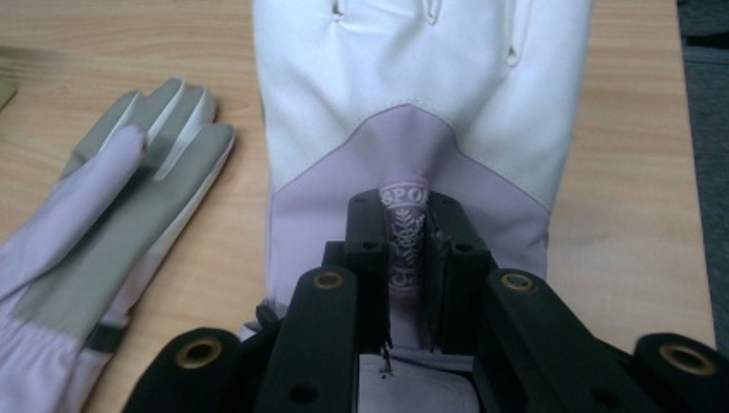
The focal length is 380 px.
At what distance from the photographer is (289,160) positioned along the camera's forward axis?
0.380 feet

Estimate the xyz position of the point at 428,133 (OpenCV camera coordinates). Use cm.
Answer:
(1.7, -1.9, 9.9)

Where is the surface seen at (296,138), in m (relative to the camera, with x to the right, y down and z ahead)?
(-0.020, -0.020, 0.112)

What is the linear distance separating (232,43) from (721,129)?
107.8 centimetres

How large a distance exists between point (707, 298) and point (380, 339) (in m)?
0.187

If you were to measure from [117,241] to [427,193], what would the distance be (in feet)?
0.657

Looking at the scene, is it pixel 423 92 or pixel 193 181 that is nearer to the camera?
pixel 423 92

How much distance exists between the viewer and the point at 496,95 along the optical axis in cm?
10.7

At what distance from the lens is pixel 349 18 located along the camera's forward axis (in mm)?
99

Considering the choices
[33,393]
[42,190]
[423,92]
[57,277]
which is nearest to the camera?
[423,92]

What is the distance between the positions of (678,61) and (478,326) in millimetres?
270

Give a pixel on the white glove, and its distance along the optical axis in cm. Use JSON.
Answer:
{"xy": [413, 104], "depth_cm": 9.7}

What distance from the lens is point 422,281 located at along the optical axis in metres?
0.096

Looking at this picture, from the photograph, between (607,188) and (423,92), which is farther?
(607,188)

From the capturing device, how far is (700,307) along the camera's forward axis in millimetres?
175

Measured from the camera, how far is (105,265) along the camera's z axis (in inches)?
8.27

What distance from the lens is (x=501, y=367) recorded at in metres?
0.067

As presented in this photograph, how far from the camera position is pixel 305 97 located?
0.106 m
